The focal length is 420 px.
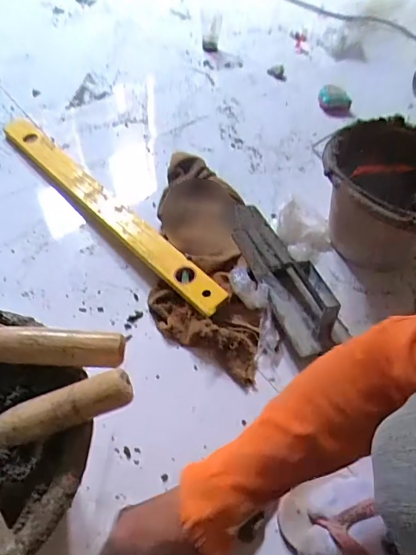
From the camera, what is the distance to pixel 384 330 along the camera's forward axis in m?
0.382

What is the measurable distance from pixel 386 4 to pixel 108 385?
1556mm

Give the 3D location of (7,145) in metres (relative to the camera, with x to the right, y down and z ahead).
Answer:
(-0.417, -0.274, 0.870)

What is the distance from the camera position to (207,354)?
1.967ft

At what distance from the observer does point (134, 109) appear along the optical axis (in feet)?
3.461

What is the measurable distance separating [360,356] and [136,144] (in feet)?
2.376

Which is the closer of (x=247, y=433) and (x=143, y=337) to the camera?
(x=247, y=433)

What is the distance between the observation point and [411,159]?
0.790m

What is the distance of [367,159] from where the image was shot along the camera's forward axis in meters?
0.754

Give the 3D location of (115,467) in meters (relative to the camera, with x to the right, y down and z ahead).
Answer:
(-0.114, 0.235, 0.516)

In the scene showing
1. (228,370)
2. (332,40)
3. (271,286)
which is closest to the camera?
(228,370)

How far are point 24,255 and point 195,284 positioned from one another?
30.0 centimetres

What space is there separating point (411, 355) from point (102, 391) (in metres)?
0.255

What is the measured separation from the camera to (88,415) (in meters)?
0.354

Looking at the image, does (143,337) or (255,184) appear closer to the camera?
(143,337)

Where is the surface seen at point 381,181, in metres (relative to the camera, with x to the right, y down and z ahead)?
(0.337, -0.187, 0.814)

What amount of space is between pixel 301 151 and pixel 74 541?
846 mm

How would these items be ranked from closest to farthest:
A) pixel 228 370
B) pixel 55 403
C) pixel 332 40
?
pixel 55 403 → pixel 228 370 → pixel 332 40

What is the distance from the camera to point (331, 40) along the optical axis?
4.236 feet

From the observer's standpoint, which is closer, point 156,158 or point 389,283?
point 389,283

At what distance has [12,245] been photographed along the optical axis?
0.714 metres

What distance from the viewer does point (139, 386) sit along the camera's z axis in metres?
0.572

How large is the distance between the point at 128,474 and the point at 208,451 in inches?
4.00
